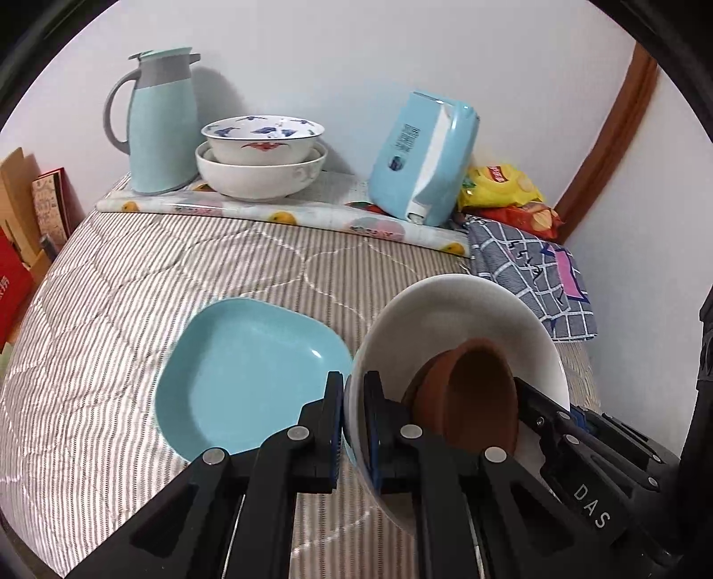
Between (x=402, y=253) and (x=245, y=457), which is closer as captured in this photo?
(x=245, y=457)

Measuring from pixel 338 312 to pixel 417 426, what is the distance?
21.1 centimetres

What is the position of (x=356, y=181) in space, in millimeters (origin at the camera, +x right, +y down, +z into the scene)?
(7, -231, 457)

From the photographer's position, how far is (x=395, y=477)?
65 millimetres

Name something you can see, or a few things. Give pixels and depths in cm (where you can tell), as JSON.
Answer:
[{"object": "blue electric kettle", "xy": [162, 126], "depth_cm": 25.1}, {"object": "light blue square plate", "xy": [249, 374], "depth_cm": 21.1}, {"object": "folded checked cloth", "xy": [534, 267], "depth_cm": 35.8}, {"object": "grey-and-white striped quilt", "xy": [111, 303]}, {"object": "small brown bowl", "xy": [476, 392], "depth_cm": 12.6}, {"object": "large white bowl", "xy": [449, 303], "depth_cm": 12.9}]

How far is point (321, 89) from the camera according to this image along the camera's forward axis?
343mm

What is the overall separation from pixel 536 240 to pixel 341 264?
0.32 m

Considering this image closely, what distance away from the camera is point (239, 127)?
0.35m

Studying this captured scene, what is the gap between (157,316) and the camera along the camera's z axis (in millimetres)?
229

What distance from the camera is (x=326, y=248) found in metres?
0.34

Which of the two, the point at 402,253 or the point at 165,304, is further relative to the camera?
the point at 402,253

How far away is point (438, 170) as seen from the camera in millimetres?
278

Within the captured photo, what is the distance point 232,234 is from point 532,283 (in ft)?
1.40

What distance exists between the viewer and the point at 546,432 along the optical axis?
3.77 inches

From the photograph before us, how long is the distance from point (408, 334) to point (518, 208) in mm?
431

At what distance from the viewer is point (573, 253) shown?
50.8cm

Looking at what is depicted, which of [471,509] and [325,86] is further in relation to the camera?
[325,86]

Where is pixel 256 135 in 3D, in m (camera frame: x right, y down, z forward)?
(-0.159, -0.291, 0.369)
